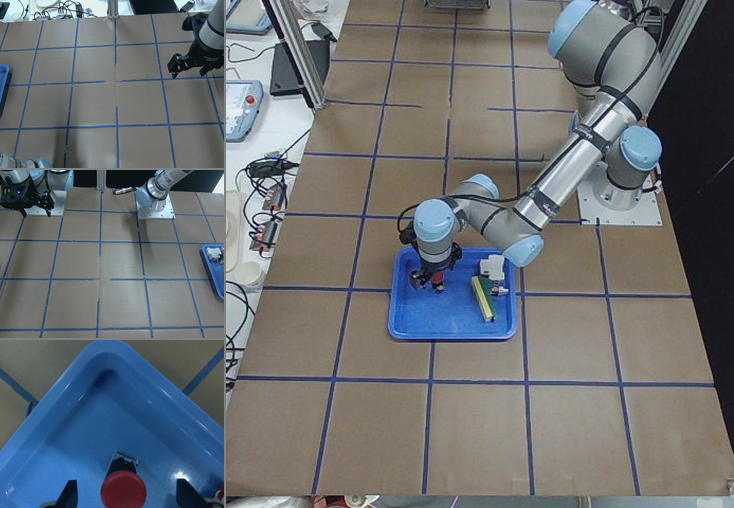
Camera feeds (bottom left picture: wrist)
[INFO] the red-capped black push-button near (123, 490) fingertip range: 22mm
